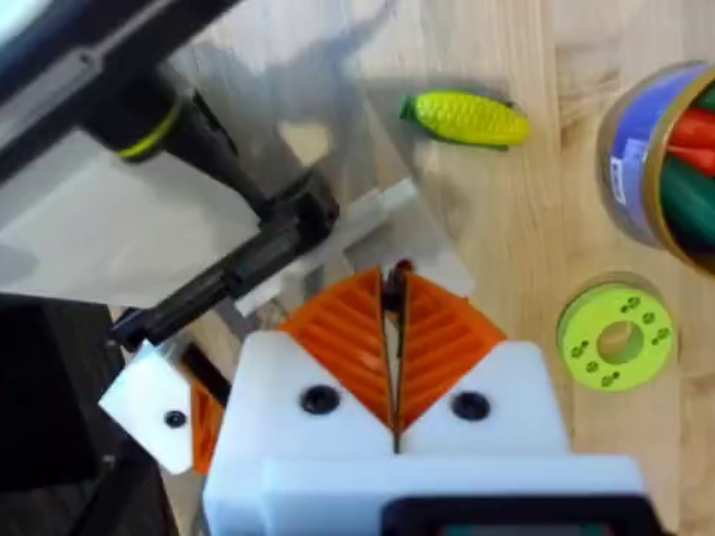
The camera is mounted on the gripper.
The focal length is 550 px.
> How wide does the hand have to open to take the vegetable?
Close to 0.034 metres.
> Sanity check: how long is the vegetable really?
Roughly 0.089 metres.
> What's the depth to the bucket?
Approximately 0.342 metres.
